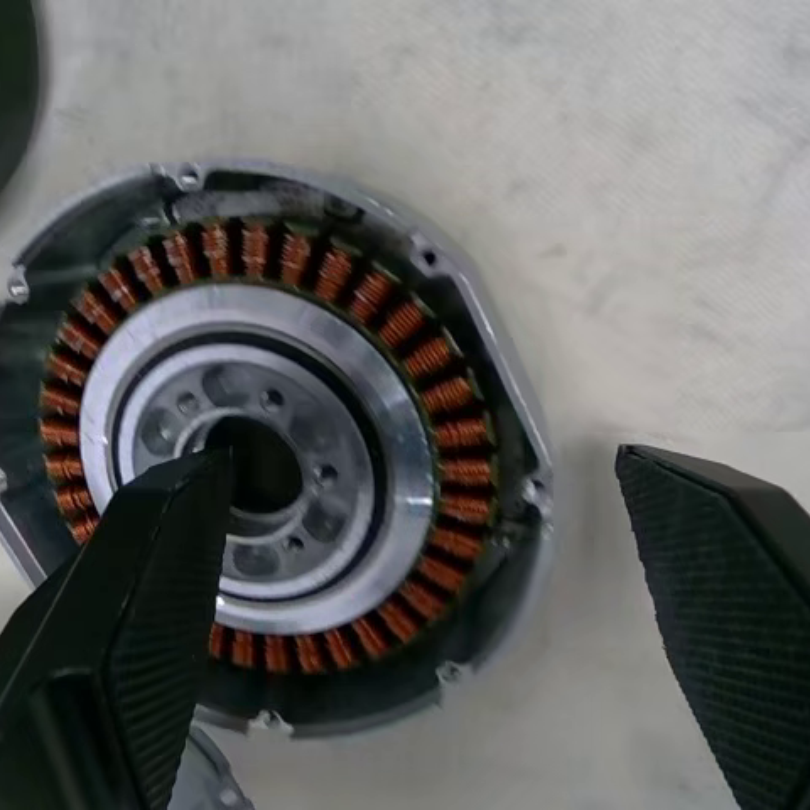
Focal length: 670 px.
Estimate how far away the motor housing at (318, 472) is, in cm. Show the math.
Physical size ≈ 9.6 cm
Edge pixels: (31, 243), (510, 625)
Apparent size = √((510 − 31)² + (625 − 243)²) = 613 px
Distance = focal length × physical size / apparent size = 670 × 9.6 / 613 = 10.5 cm
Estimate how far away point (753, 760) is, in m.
0.070
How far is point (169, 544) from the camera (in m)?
0.073
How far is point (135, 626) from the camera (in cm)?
6.3
